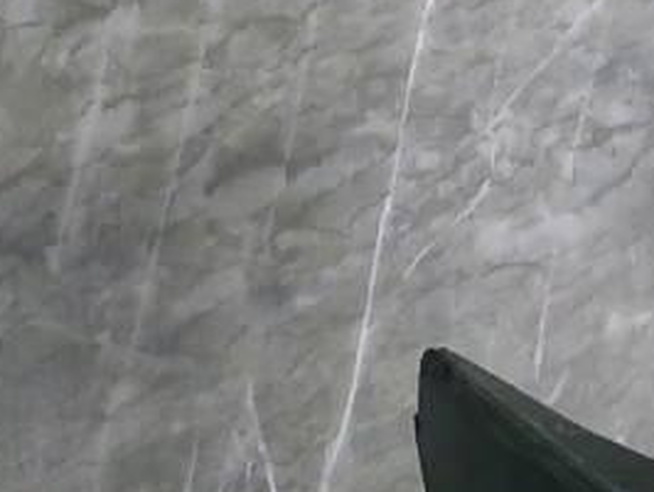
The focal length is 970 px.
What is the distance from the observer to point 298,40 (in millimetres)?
297

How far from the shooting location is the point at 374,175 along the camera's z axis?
12.47 inches

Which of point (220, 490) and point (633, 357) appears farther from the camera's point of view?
point (633, 357)

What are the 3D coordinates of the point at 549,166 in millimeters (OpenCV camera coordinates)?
(77, -28, 355)

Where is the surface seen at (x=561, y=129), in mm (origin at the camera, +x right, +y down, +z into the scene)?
(81, -41, 356)

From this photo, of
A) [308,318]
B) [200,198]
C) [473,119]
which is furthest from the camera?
[473,119]

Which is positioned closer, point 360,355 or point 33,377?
point 33,377

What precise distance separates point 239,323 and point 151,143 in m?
0.062

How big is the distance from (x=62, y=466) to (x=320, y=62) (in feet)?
0.475

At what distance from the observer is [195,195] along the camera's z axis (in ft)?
0.932

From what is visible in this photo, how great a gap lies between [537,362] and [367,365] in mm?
73

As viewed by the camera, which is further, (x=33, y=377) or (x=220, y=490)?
(x=220, y=490)

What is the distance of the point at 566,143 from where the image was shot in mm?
358

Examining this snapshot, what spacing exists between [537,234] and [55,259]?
0.175m

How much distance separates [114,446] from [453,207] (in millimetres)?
139

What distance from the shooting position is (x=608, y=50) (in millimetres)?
364

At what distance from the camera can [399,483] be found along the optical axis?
33.5cm

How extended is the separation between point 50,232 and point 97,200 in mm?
16

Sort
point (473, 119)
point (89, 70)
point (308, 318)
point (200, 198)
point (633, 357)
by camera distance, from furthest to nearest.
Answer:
point (633, 357) → point (473, 119) → point (308, 318) → point (200, 198) → point (89, 70)

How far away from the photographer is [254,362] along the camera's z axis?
0.301m

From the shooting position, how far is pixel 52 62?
0.844 ft

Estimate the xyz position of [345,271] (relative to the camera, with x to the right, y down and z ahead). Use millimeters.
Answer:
(5, 8, 315)

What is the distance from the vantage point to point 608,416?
15.11 inches
